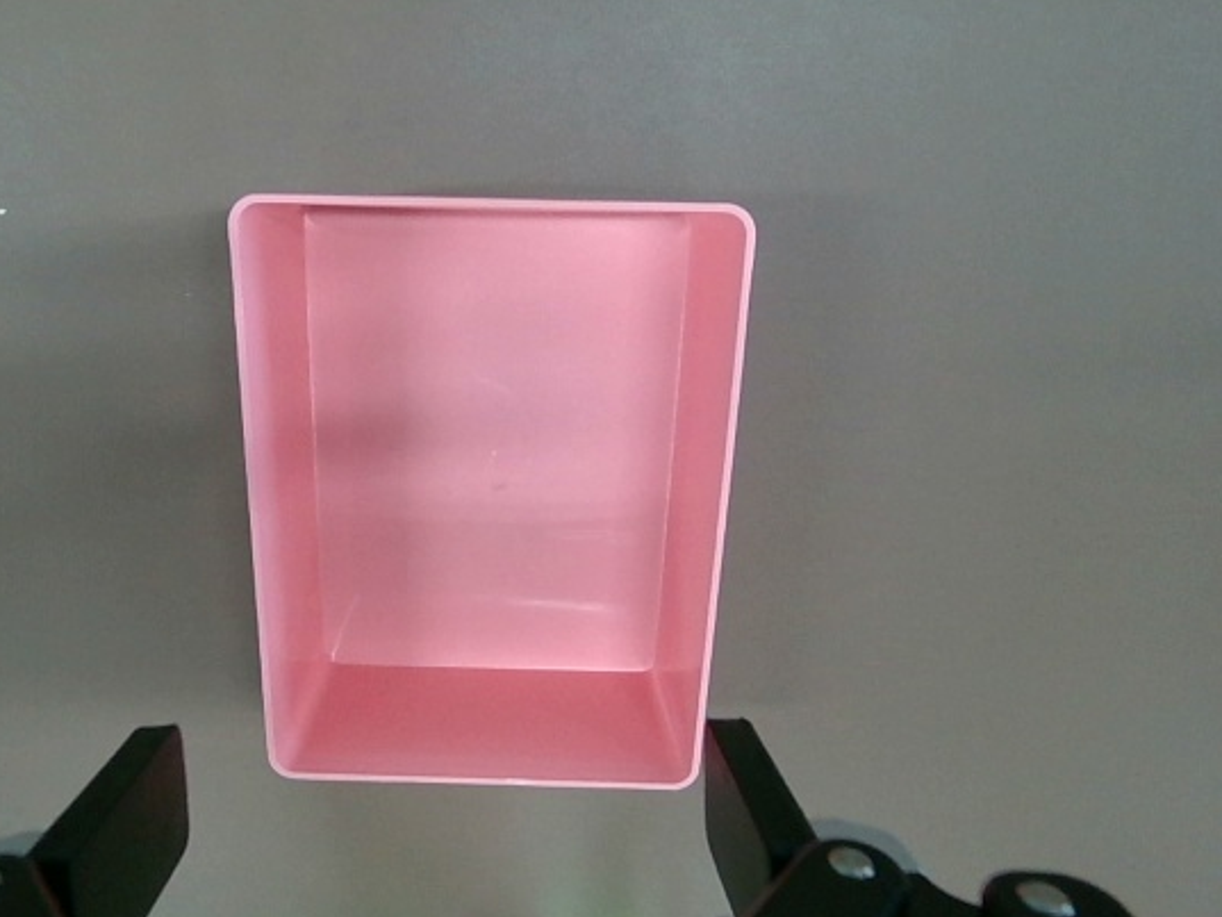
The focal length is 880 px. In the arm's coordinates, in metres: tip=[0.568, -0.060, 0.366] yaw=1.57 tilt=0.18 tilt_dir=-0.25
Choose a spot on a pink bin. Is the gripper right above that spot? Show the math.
Pink bin: pixel (490, 387)
Where the gripper would land: (506, 337)
Gap right in the picture ≈ -0.010 m
Gap up in the picture ≈ -0.031 m
Picture right, in the arm's axes = (cos(yaw), sin(yaw)) = (cos(1.57), sin(1.57)) = (0.001, 1.000)
Picture up, in the arm's axes = (-sin(yaw), cos(yaw)) = (-1.000, 0.001)
Move = gap right × picture right + gap up × picture up = -0.010 × (0.001, 1.000) + (-0.031) × (-1.000, 0.001) = (0.031, -0.010) m
Goal = tip + move = (0.568, -0.060) + (0.031, -0.010) = (0.599, -0.070) m
Distance to move = √(0.031² + (-0.010)²) = 0.033 m
Lined up (within 0.02 m)? 0.033 ≥ 0.02, so no
